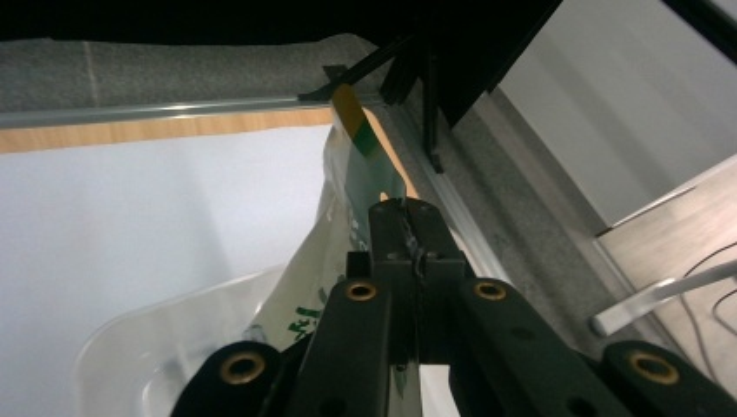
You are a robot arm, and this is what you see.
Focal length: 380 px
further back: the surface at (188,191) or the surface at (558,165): The surface at (558,165)
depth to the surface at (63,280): 26.0 cm
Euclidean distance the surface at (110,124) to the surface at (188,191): 11.6 cm
